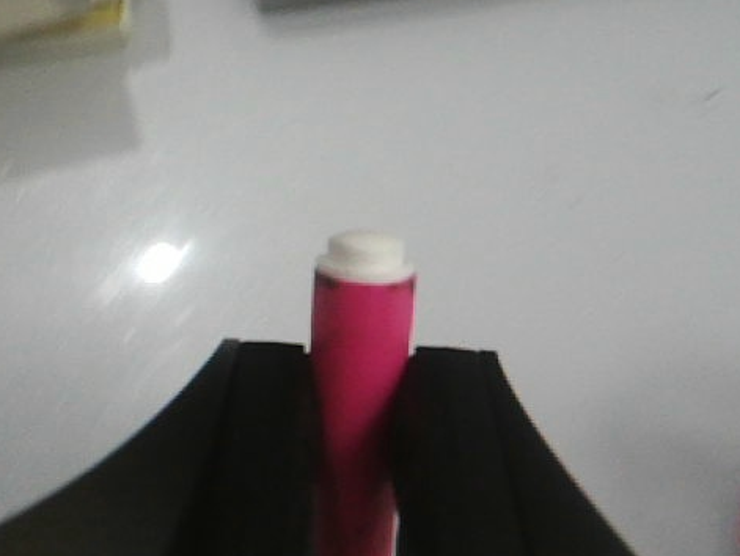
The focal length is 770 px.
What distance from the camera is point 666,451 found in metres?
0.309

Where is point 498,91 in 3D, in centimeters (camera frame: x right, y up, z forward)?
(6.3, 9.0, 37.1)

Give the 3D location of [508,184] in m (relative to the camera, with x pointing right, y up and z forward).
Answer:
(0.063, 0.043, 0.352)

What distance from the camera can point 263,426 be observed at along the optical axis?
9.6cm

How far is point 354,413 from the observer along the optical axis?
110 millimetres

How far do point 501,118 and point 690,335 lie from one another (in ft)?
0.419

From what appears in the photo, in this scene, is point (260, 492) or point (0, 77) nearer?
point (260, 492)

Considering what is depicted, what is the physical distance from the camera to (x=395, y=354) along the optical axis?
0.109m

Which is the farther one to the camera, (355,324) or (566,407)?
(566,407)

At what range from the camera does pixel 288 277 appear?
329 mm

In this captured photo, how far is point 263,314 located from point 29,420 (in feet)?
0.318

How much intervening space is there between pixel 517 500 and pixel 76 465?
248 mm

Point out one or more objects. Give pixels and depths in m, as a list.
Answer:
- pink marker [360, 406]: 0.110 m

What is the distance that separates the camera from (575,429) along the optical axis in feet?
1.017

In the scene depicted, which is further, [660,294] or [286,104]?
[286,104]

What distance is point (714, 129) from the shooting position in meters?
0.369

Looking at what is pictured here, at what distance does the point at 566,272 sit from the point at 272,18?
0.626 feet

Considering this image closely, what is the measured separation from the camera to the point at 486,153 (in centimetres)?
35.7
